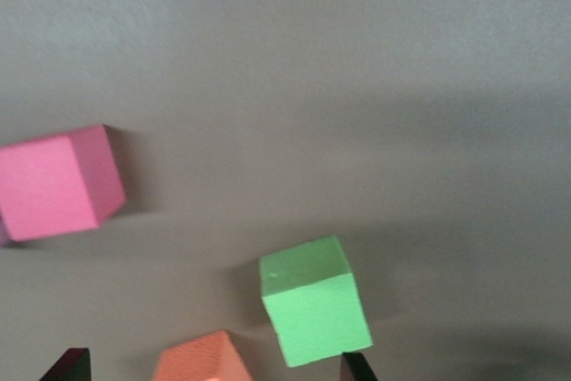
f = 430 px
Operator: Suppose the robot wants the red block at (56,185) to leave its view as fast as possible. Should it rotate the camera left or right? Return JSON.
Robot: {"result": "right"}
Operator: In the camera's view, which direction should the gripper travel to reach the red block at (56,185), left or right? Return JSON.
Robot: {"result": "left"}
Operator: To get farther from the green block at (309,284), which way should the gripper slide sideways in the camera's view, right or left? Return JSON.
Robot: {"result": "left"}
